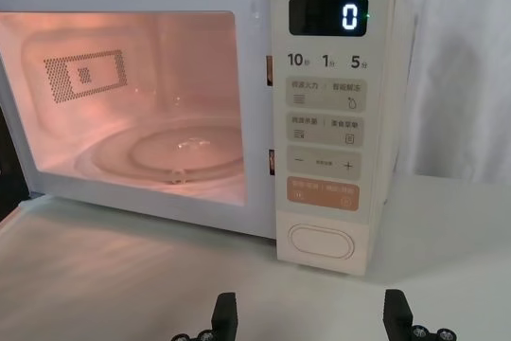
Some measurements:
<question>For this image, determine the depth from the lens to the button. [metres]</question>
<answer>0.315 m</answer>
